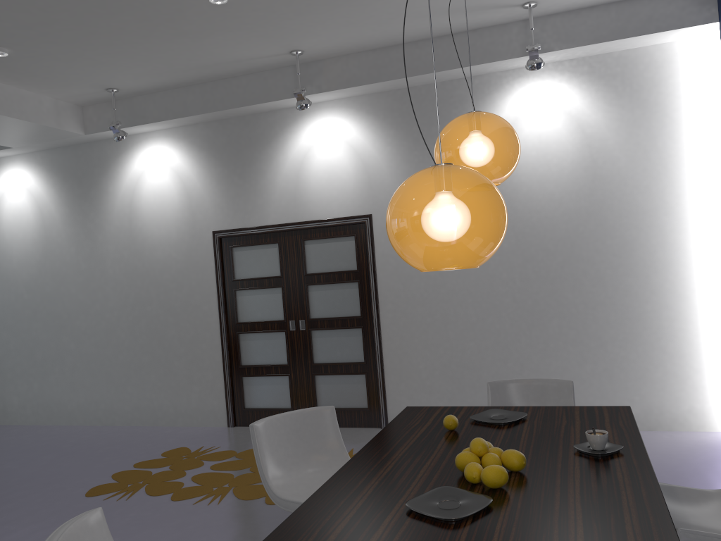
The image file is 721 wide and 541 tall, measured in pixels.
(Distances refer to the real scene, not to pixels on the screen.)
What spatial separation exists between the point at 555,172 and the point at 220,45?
3047 millimetres

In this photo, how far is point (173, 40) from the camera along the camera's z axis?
504 cm

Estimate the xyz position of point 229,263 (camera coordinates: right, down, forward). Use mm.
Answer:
(-1363, -70, 6515)

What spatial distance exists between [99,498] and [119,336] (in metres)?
2.63

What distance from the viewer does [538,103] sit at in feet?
17.9

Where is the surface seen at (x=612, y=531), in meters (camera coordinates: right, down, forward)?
(0.69, 0.71, 1.70)

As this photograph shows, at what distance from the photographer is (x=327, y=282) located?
617 cm

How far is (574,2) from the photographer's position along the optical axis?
16.1ft

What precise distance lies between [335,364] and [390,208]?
450 centimetres

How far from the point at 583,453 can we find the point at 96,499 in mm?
3721

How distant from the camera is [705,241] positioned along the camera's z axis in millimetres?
5069

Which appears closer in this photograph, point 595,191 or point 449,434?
point 449,434

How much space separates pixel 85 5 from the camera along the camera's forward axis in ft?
14.1

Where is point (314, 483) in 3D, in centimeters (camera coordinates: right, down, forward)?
(-24, 109, 321)

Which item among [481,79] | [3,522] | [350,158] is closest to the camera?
[3,522]

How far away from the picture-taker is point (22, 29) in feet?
15.1

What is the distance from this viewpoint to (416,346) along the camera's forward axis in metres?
5.87

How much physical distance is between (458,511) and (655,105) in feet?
14.5

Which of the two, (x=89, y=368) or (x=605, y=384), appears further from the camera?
(x=89, y=368)

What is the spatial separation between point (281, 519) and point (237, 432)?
7.95ft

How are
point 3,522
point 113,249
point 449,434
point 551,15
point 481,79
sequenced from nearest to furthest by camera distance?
1. point 449,434
2. point 3,522
3. point 551,15
4. point 481,79
5. point 113,249

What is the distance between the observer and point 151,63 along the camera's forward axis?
5524 millimetres

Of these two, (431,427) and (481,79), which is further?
(481,79)
